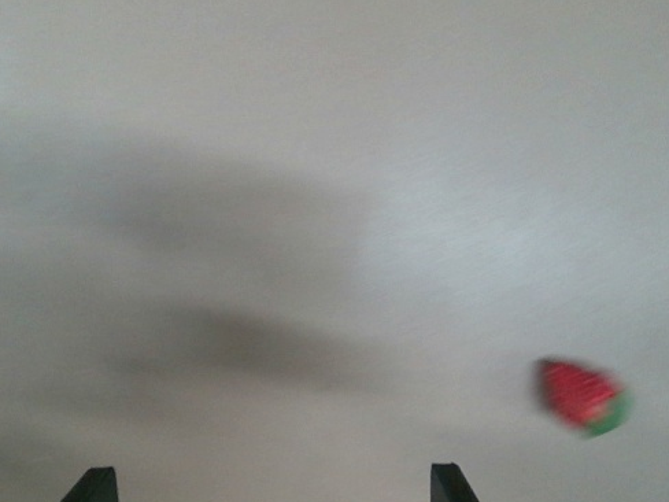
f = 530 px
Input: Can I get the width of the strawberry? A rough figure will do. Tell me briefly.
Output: The real width of the strawberry is roughly 1 inch.
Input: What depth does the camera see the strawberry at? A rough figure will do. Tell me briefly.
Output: The distance between the lens and the strawberry is 10 inches.
